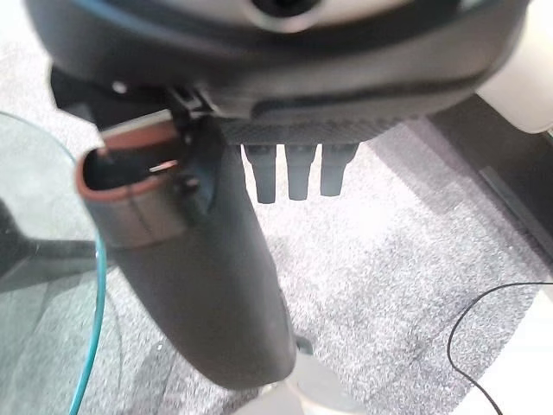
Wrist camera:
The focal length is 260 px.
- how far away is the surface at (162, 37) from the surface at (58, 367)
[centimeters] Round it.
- 76 cm.
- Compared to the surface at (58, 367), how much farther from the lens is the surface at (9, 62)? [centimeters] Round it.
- 17 cm.
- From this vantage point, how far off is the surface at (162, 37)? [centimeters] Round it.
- 4 cm.
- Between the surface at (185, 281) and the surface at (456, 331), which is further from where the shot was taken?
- The surface at (456, 331).
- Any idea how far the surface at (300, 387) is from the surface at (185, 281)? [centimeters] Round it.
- 23 cm.
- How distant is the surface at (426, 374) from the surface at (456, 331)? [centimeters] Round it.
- 12 cm.
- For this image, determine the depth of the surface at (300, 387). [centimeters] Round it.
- 24 cm.
